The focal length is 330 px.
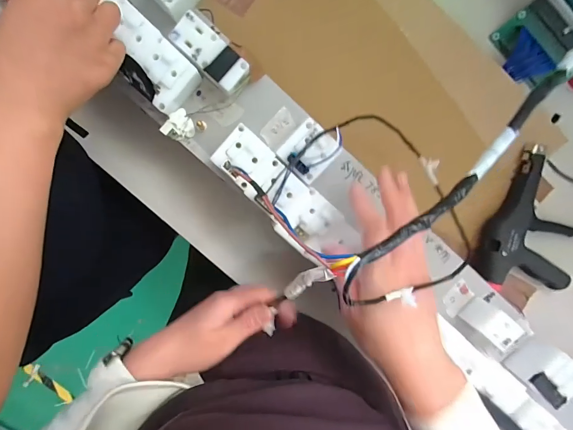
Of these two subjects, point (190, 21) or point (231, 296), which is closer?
point (190, 21)

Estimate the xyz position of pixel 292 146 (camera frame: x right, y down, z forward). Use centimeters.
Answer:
(0.4, -6.5, 31.0)

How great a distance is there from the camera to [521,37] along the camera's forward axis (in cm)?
42.5

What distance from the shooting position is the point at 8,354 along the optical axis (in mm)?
198

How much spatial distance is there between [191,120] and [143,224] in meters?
0.376

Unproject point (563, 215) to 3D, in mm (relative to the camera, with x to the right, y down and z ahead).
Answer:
(364, 0, 484)

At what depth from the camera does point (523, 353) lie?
1.325 ft

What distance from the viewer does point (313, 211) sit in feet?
1.050

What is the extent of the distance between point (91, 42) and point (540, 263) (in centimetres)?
54.7

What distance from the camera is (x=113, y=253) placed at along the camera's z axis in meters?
0.572

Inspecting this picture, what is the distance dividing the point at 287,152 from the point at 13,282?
23.8 centimetres

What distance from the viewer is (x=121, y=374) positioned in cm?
27.8

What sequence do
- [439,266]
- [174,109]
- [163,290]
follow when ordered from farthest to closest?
[163,290], [439,266], [174,109]

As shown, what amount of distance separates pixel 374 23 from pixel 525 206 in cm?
29.0

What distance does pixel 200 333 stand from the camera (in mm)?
305

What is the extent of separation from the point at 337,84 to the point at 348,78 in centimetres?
1.5

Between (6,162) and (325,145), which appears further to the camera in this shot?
(325,145)

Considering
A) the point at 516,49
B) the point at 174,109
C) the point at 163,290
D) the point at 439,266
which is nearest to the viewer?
the point at 174,109

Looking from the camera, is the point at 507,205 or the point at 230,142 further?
the point at 507,205

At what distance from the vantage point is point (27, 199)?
205 millimetres

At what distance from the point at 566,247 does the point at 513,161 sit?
17.1 centimetres

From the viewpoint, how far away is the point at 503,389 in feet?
1.238

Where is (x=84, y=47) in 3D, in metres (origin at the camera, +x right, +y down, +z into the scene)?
(-0.138, -0.113, 0.208)
